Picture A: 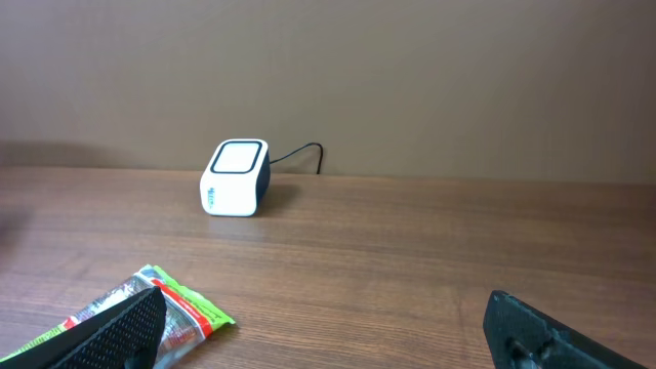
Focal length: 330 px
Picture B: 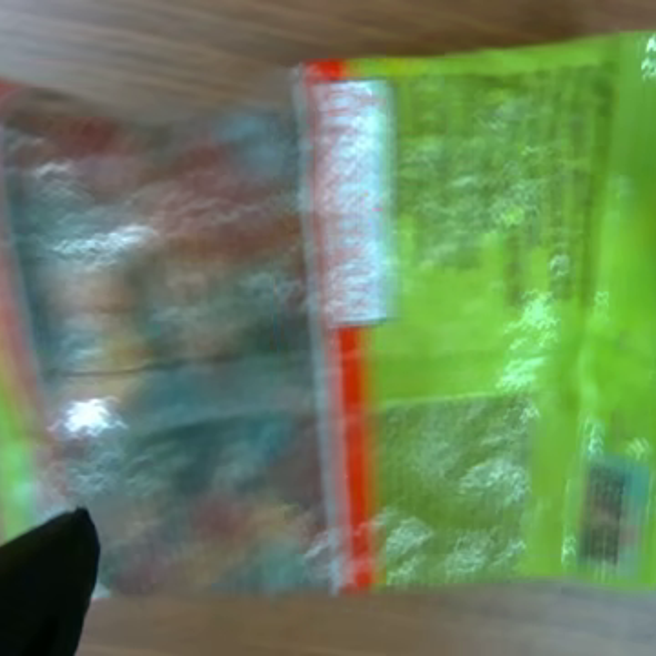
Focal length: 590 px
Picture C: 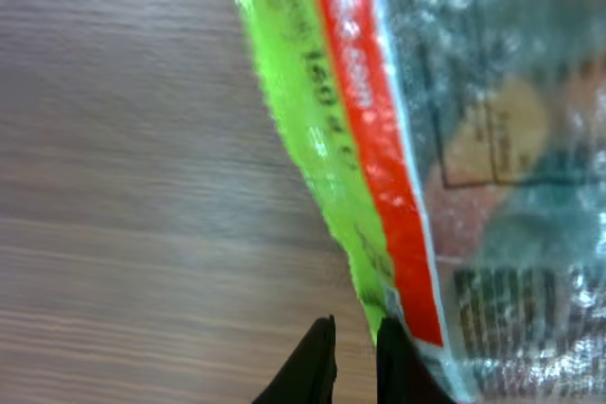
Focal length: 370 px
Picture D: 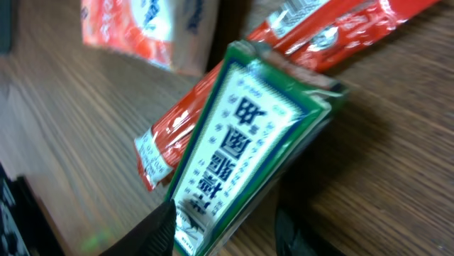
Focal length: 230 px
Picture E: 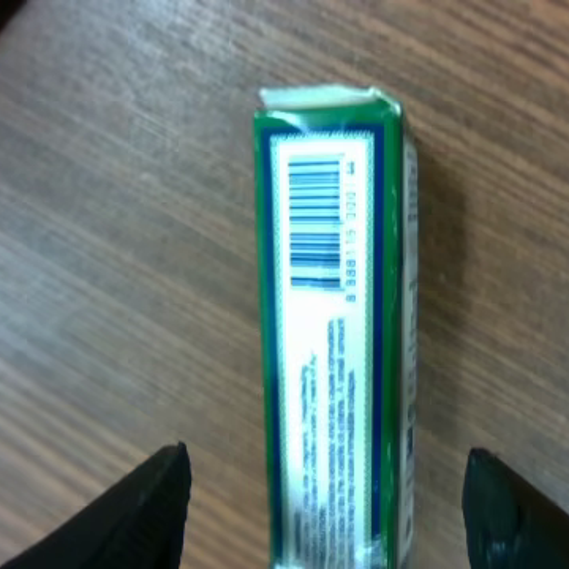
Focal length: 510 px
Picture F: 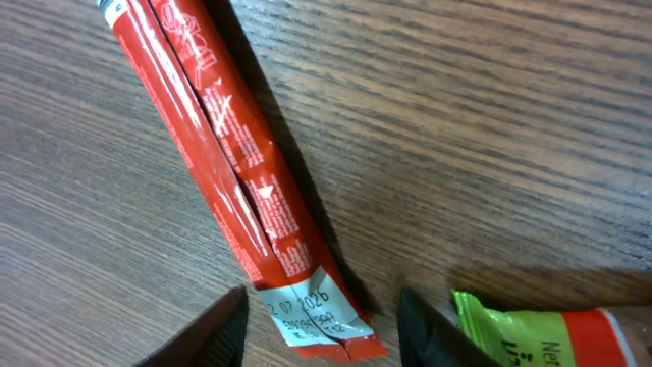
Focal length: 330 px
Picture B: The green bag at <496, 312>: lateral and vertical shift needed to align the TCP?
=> Shift 2.9 centimetres to the right and 1.2 centimetres up.
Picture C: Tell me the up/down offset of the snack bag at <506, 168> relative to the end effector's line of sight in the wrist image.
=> Just 4.5 centimetres up.
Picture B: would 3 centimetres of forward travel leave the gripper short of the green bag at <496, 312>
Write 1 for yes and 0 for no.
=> 1
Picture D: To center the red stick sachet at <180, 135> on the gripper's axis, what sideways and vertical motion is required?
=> Shift it 2.2 centimetres to the left and 2.0 centimetres up.
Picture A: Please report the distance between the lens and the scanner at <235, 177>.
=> Close to 49.9 centimetres.
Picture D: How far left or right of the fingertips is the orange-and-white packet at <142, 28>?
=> Should be 3.4 centimetres to the left.
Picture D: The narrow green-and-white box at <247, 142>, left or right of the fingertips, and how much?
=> Approximately 0.7 centimetres to the right.
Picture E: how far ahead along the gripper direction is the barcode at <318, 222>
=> Approximately 1.1 centimetres.
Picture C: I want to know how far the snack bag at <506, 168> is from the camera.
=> It's about 7.9 centimetres away.
